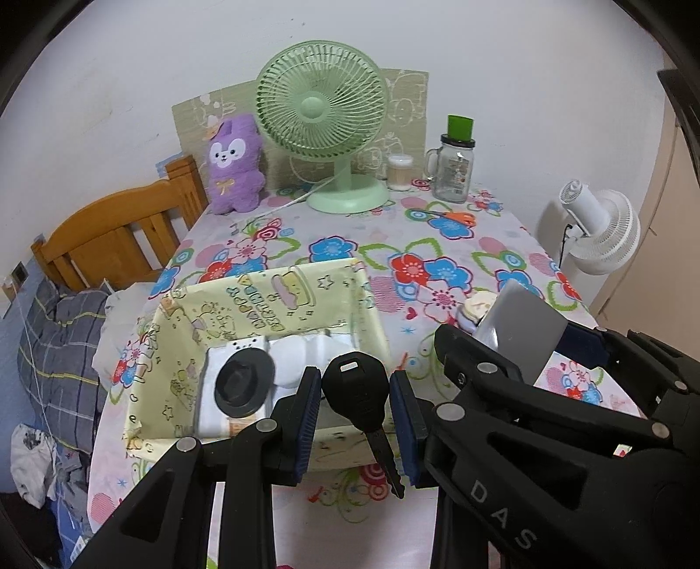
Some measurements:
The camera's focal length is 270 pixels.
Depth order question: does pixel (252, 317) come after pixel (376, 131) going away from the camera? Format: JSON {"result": false}
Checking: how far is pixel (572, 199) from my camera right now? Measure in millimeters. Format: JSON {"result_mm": 493}
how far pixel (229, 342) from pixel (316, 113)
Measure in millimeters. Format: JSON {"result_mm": 330}
